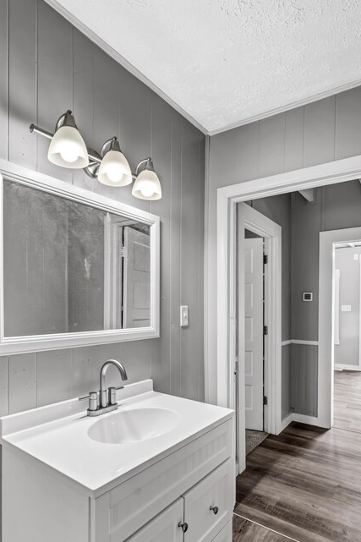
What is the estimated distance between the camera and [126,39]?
1.58m

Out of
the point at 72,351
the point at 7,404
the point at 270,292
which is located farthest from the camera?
the point at 270,292

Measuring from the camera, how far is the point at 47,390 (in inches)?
48.1

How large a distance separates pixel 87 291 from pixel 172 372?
0.77 m

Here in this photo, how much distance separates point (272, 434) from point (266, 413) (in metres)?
0.20

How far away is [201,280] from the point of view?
87.7 inches

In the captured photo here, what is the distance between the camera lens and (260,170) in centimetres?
215

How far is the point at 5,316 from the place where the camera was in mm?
1100

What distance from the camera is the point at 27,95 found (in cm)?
128

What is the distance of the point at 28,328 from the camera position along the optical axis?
1160 mm

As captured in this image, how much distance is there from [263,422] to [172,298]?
85.9 inches

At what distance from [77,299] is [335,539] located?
1.94m

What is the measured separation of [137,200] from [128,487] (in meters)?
1.26

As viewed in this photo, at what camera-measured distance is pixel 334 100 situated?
1.98 metres

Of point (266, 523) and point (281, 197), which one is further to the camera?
point (281, 197)

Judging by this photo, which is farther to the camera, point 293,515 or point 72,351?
point 293,515

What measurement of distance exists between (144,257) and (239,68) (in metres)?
0.98

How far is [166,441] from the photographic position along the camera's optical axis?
3.48ft

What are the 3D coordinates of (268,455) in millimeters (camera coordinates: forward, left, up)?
(2886, -751, -1585)

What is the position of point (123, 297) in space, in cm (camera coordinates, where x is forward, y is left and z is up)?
(158, 26, -13)

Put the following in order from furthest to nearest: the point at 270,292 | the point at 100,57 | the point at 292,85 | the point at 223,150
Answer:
the point at 270,292 > the point at 223,150 > the point at 292,85 > the point at 100,57

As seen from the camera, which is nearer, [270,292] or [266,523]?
[266,523]

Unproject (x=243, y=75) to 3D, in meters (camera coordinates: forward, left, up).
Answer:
(1.84, -0.29, 0.92)
